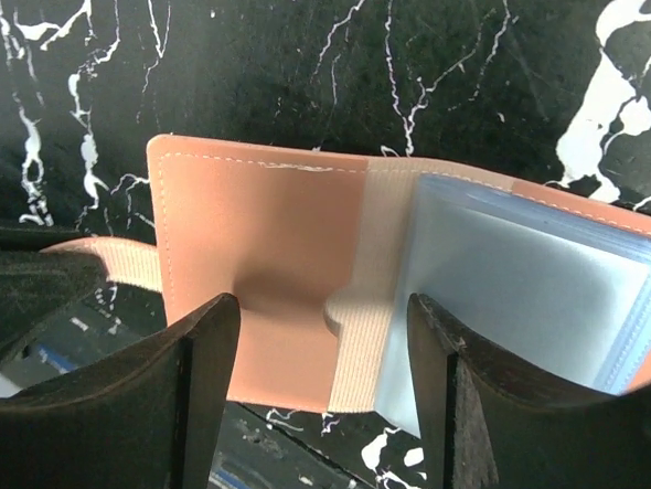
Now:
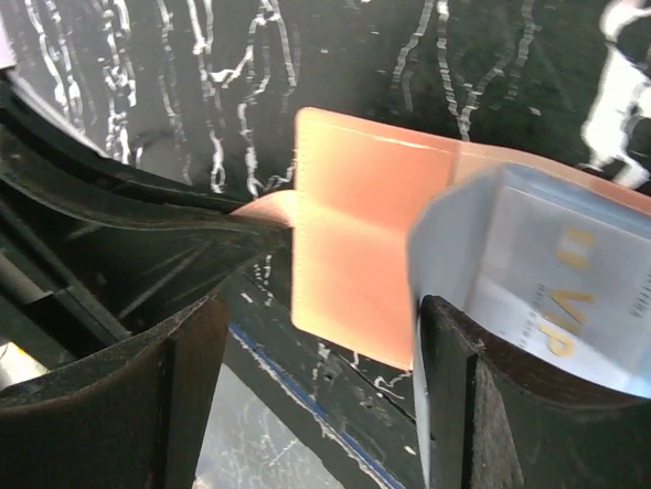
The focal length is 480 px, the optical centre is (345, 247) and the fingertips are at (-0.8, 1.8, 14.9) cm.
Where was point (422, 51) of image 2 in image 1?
[357, 30]
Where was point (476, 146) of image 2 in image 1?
[414, 161]
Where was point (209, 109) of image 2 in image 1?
[15, 77]
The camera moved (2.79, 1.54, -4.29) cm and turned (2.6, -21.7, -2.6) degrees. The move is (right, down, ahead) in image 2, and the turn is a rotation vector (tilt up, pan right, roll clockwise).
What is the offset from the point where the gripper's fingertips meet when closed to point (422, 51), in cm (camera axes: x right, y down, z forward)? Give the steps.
Match in image 1: (357, 30)
Lens distortion: small
Without the rotation = (357, 30) rotated by (-2.6, 21.7, 2.6) degrees = (558, 43)
Disparity in x = 558 - 422 = 136 px
Pixels from centre = 558 - 345 = 213 px
Depth = (focal length * move right - pixels from centre * move ahead) / disparity = (480 * 2.79 - 213 * (-4.29)) / 136 = (1339.2 - (-913.77)) / 136 = 2252.97 / 136 = 16.6 cm
Right of the camera = (x - centre x) * depth / focal length = (422 - 345) * 16.6 / 480 = 2.7 cm
Down from the camera = (y - centre y) * depth / focal length = (51 - 247) * 16.6 / 480 = -6.8 cm
From the fingertips = (right, down, depth) - fingertips = (2.7, -6.8, 16.6) - (-0.8, 1.8, 14.9) = (3.5, -8.6, 1.7) cm
Between the fingers? no
